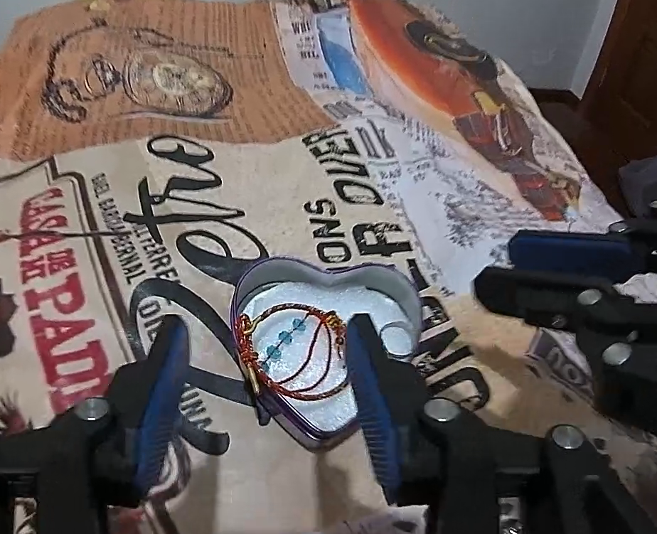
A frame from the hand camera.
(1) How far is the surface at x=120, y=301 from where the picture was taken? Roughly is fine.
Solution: 0.23m
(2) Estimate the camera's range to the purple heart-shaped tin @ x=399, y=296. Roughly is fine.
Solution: 0.24m
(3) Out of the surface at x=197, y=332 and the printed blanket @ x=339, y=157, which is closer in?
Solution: the surface at x=197, y=332
